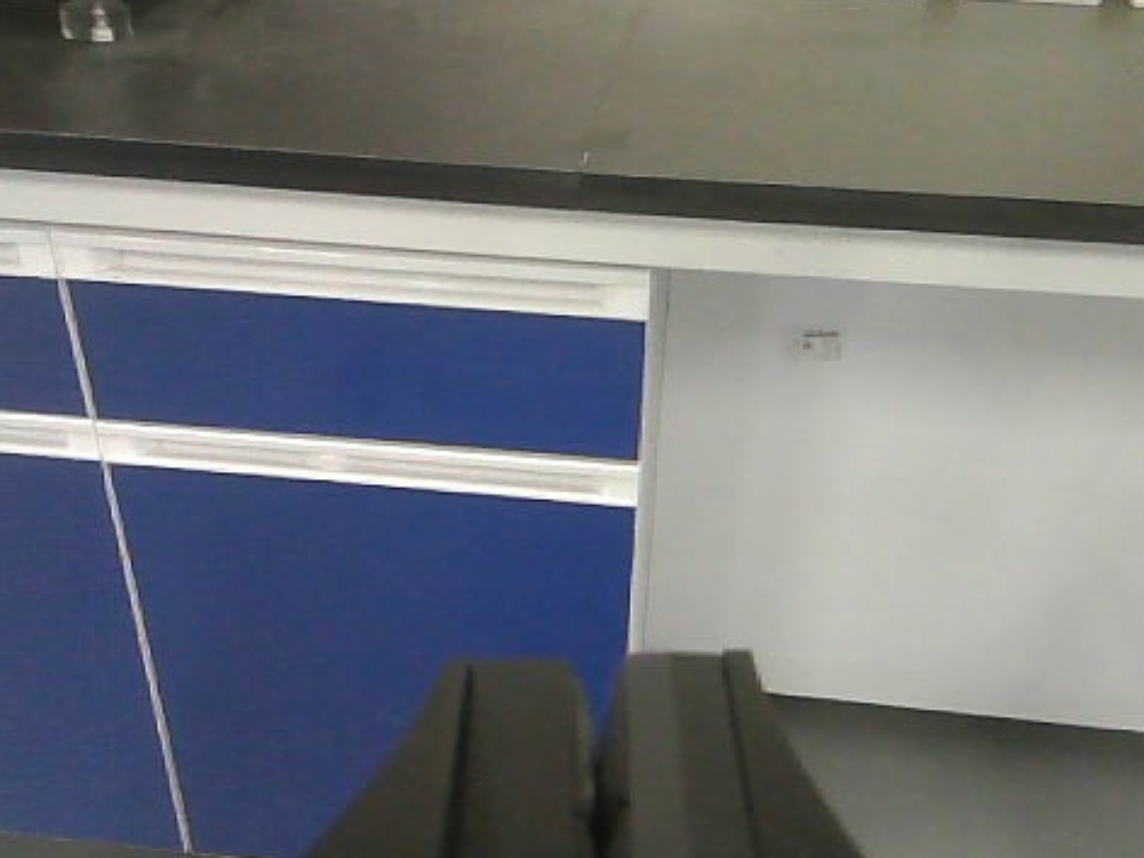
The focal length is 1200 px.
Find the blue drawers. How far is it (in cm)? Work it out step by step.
Position in the image: (352, 379)
Edges: (86, 350), (641, 391)
Size in the image = √((641 − 86)² + (391 − 350)²) = 557 px
Actual size ≈ 38.3 cm
Depth = focal length × actual size / size in the image = 1200 × 38.3 / 557 = 82.5 cm
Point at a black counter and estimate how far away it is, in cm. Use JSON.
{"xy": [570, 86], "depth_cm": 85.1}
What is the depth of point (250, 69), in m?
0.87
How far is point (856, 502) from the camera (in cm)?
120.7
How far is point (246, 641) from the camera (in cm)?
94.8
